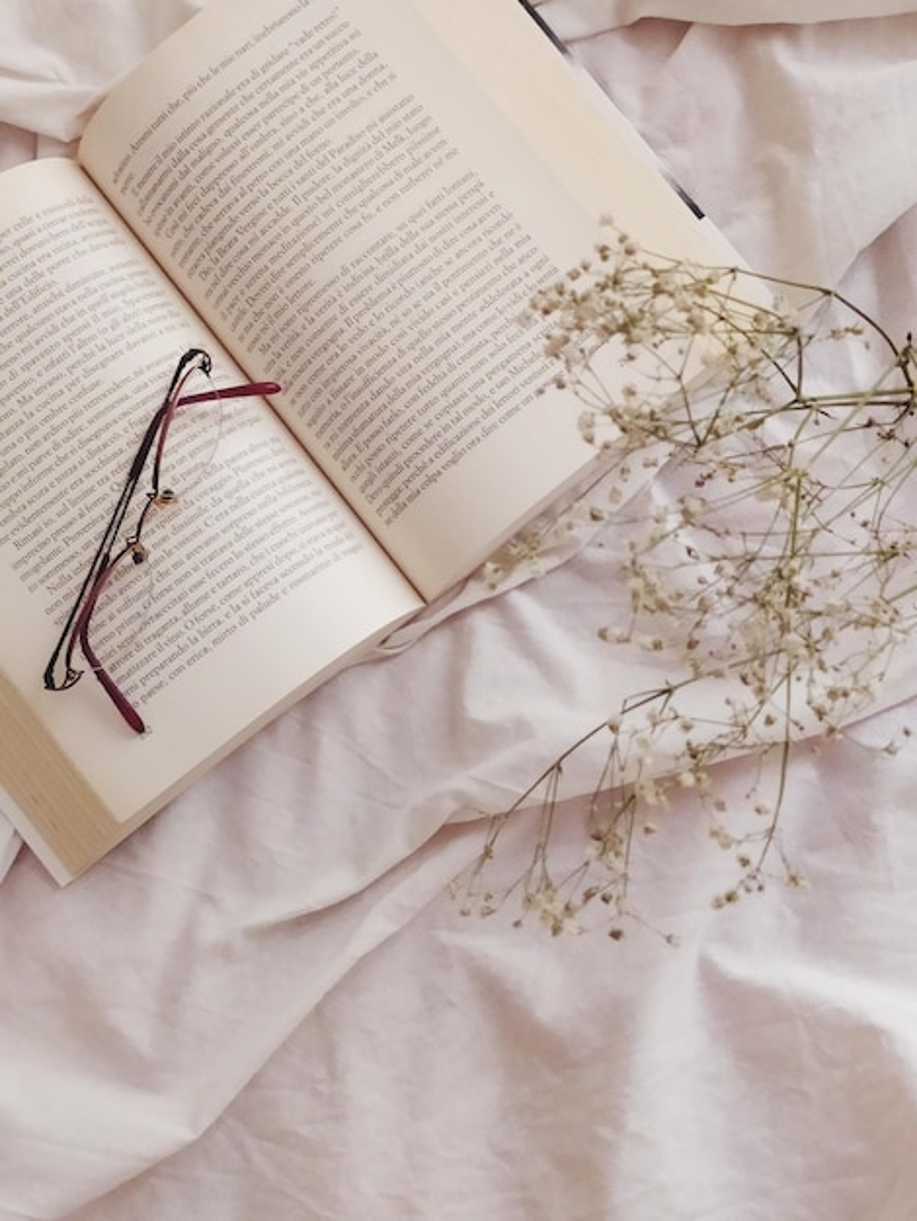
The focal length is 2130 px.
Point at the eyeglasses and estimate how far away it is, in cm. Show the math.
Pixel: (135, 543)
Edges: (69, 687), (205, 352)
Apparent size = √((205 - 69)² + (687 - 352)²) = 362 px
True size ≈ 13.2 cm
Depth = focal length · true size / apparent size = 2130 · 13.2 / 362 = 77.7 cm
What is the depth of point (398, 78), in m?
0.798
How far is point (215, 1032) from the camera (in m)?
0.803
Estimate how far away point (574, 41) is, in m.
0.840
